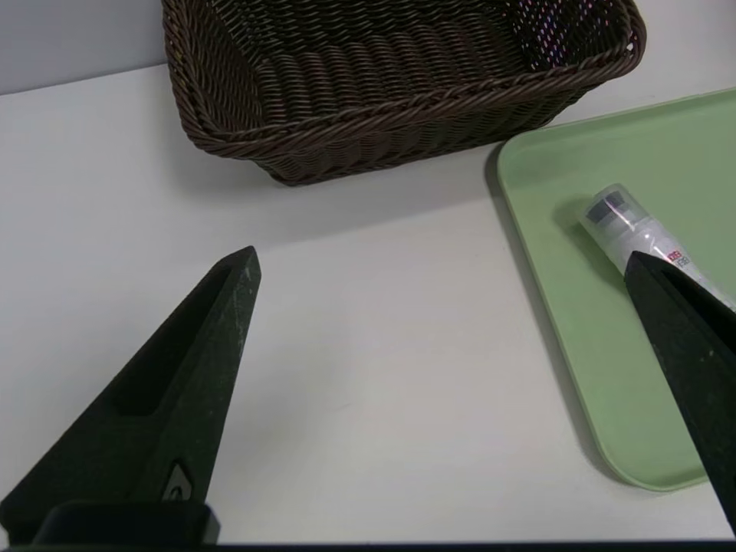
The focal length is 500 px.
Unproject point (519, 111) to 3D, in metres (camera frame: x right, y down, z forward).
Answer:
(0.106, -0.115, 0.338)

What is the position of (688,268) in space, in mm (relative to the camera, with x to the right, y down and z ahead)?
(205, -5, 299)

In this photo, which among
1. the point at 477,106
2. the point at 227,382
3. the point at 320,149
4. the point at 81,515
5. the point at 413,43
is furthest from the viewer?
the point at 413,43

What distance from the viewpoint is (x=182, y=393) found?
80 millimetres

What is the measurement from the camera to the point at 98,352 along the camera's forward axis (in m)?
0.358

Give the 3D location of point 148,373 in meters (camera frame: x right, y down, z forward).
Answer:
(-0.036, 0.016, 0.084)

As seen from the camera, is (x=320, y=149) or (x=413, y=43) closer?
(x=320, y=149)

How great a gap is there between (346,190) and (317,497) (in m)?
0.222

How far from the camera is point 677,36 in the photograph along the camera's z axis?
1.399 feet

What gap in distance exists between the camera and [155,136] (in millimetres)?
432

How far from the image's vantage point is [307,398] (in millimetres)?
329

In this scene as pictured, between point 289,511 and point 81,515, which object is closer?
point 81,515

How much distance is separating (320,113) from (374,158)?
70 mm

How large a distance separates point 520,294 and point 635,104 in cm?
20.5

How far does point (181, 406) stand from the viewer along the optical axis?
80mm

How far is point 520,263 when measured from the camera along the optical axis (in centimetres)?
35.3

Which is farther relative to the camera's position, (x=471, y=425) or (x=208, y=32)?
(x=208, y=32)

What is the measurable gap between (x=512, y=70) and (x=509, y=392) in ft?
0.884

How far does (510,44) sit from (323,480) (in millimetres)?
382

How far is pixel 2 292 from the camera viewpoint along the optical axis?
385mm

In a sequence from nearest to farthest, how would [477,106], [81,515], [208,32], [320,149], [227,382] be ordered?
1. [81,515]
2. [227,382]
3. [477,106]
4. [320,149]
5. [208,32]

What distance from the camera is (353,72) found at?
0.424 m

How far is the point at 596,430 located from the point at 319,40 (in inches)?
15.06
